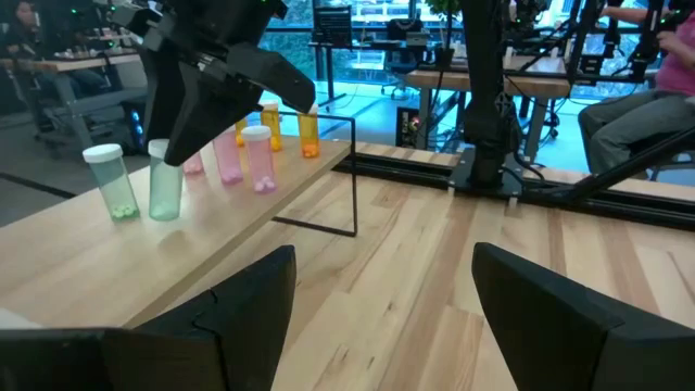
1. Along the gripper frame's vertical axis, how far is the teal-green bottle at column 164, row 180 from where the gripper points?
down 0.9 in
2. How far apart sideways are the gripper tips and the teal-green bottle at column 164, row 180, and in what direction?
left 6.0 in
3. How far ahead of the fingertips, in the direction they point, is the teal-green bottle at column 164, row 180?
6.2 in
